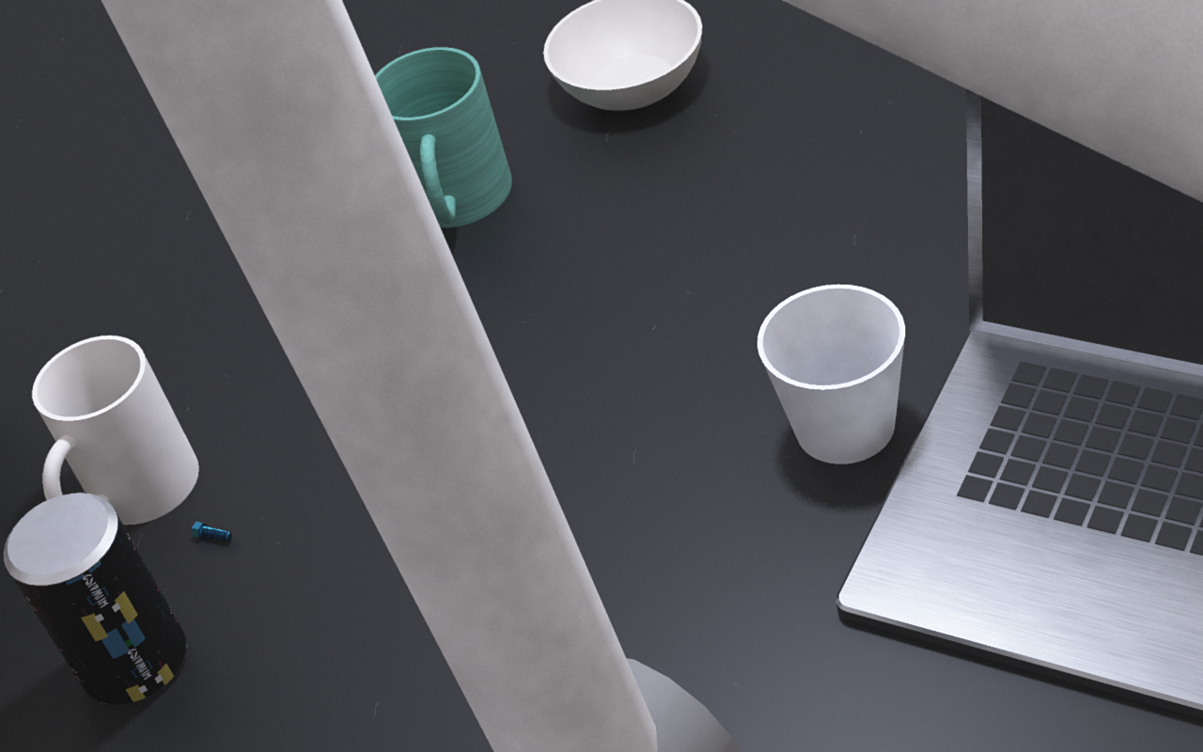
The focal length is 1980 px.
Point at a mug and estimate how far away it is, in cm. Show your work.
Location: (449, 136)
Edges: (418, 51), (488, 214)
Apparent size = sqrt((488 - 418)^2 + (214 - 51)^2) = 177 px
Real size: about 12.5 cm
Depth = focal length * real size / apparent size = 1980 * 12.5 / 177 = 139.8 cm
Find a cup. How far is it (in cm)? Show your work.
Location: (833, 354)
Edges: (817, 458), (837, 285)
Apparent size = sqrt((837 - 817)^2 + (458 - 285)^2) = 174 px
Real size: about 10.4 cm
Depth = focal length * real size / apparent size = 1980 * 10.4 / 174 = 118.3 cm
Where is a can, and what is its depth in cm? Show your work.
Location: (96, 598)
Edges: (38, 504), (158, 691)
Apparent size = sqrt((158 - 38)^2 + (691 - 504)^2) = 222 px
Real size: about 13.3 cm
Depth = focal length * real size / apparent size = 1980 * 13.3 / 222 = 118.6 cm
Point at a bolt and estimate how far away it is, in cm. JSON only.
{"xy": [210, 532], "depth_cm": 123.7}
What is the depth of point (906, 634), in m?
1.084
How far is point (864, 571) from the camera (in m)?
1.109
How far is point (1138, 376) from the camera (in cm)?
117.1
